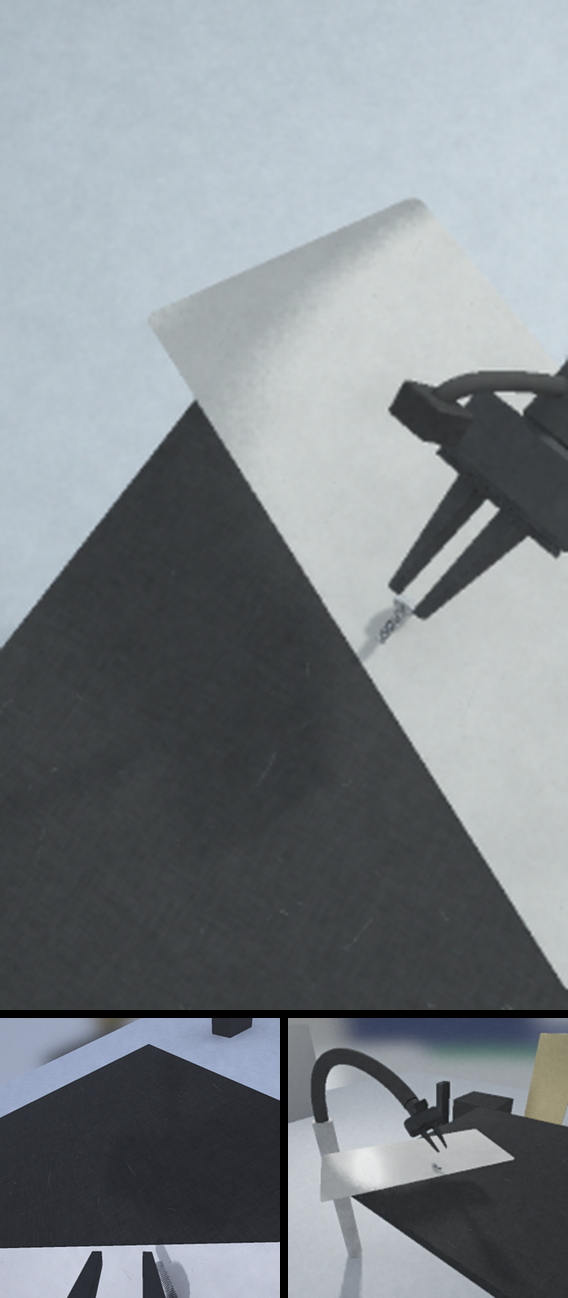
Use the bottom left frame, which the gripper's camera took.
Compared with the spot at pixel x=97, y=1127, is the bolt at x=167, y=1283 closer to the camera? yes
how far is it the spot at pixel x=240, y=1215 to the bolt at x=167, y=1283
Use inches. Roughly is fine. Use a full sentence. The real-world distance between the spot at pixel x=240, y=1215 and the bolt at x=167, y=1283 is approximately 3 inches.
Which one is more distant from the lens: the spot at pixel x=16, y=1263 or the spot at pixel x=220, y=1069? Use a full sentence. Checking the spot at pixel x=16, y=1263 against the spot at pixel x=220, y=1069, the farther from the camera turns out to be the spot at pixel x=220, y=1069.
